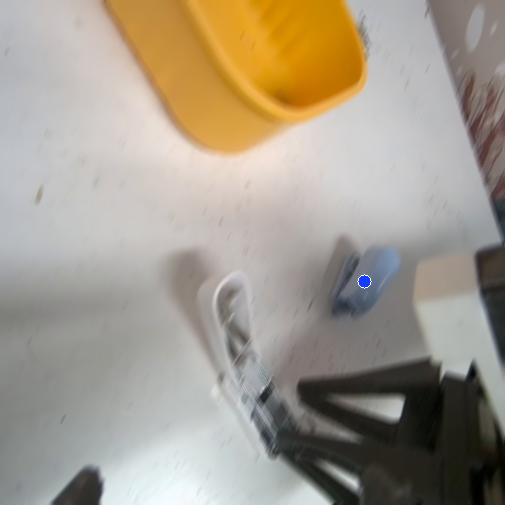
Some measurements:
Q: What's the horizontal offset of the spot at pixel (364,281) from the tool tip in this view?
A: 10.4 cm right, more or less.
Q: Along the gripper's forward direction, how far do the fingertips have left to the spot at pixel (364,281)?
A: Around 17.2 cm to go.
